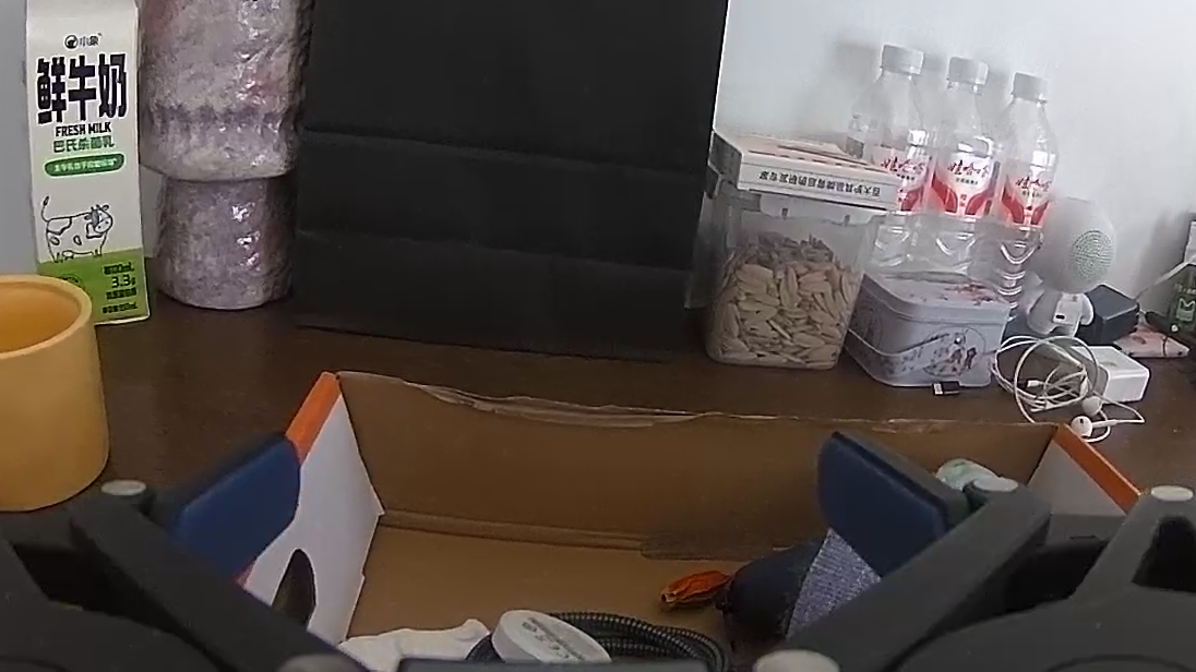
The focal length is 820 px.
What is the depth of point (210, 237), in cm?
50.5
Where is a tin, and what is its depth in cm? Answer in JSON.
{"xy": [931, 328], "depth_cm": 51.0}
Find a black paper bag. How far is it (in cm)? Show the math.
Location: (521, 98)
Opposite edges: (316, 1), (719, 52)
Span in the image = sqrt((719 - 316)^2 + (52 - 1)^2) = 406 px
Real span: about 24.7 cm
Distance = focal length * real span / span in the image = 820 * 24.7 / 406 = 49.9 cm
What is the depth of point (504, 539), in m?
0.325
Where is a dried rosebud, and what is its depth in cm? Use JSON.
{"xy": [692, 586], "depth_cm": 29.7}
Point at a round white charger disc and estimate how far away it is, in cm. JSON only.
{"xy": [550, 636], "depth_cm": 23.9}
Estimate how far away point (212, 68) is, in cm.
45.9
